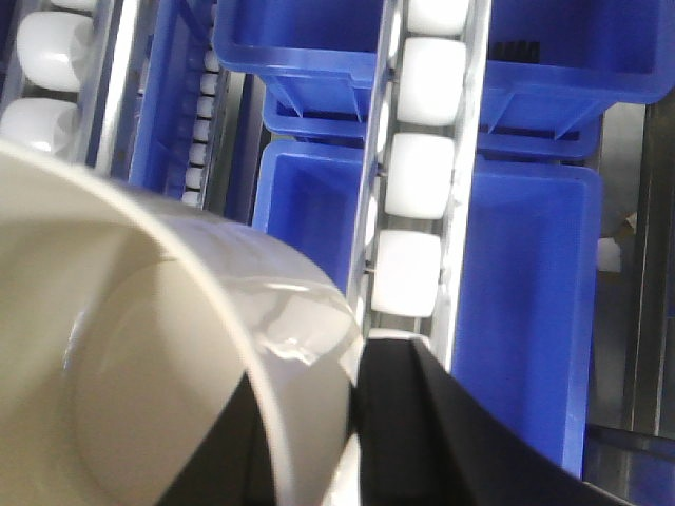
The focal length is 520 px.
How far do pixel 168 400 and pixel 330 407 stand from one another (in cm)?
8.4

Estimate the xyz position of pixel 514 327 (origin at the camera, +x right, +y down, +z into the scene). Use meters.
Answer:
(0.219, 0.114, 0.648)

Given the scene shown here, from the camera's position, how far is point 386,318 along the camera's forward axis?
18.9 centimetres

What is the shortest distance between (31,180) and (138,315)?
0.06 meters

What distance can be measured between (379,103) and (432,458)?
6.03 inches

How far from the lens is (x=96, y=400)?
6.19 inches

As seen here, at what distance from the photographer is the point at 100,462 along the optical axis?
155 mm

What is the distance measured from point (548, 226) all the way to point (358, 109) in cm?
26.5

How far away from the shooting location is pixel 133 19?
221 millimetres

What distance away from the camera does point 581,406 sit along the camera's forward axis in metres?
0.49

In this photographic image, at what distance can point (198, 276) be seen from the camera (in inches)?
3.03

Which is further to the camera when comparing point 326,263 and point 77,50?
point 326,263

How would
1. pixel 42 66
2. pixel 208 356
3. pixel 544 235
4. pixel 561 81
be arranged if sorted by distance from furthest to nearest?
1. pixel 544 235
2. pixel 561 81
3. pixel 42 66
4. pixel 208 356

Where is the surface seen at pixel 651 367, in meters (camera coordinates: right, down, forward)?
(0.424, 0.178, 0.710)

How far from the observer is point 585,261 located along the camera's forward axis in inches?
19.80

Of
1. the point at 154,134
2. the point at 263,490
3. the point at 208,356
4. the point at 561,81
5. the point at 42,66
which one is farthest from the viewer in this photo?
the point at 154,134

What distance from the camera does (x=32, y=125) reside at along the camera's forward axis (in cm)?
19.6

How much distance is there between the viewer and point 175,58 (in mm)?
516

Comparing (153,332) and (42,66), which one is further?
(42,66)

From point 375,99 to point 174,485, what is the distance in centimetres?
17.0

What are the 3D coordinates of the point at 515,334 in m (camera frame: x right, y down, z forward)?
(0.220, 0.123, 0.647)

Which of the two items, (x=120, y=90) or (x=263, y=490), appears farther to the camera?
(x=120, y=90)

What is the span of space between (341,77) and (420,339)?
347 millimetres
